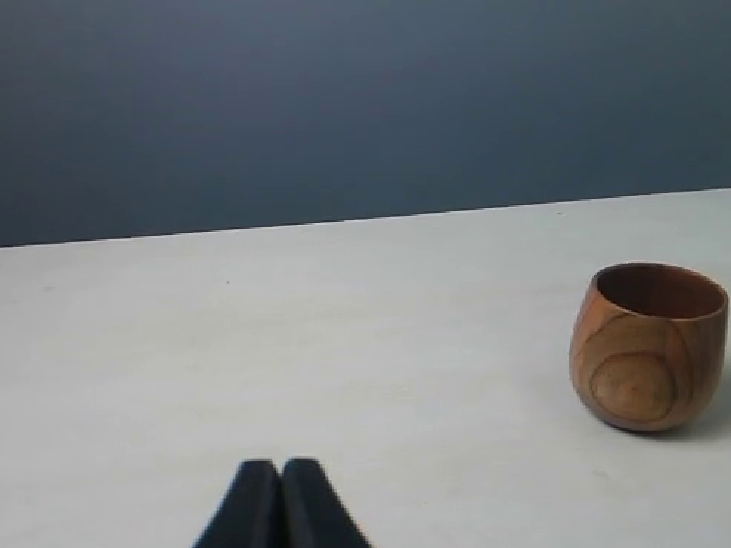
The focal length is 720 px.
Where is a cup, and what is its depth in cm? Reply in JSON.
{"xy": [646, 347], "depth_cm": 36.9}
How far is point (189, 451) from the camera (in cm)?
41.2
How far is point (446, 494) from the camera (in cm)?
37.2
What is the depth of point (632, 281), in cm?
41.6
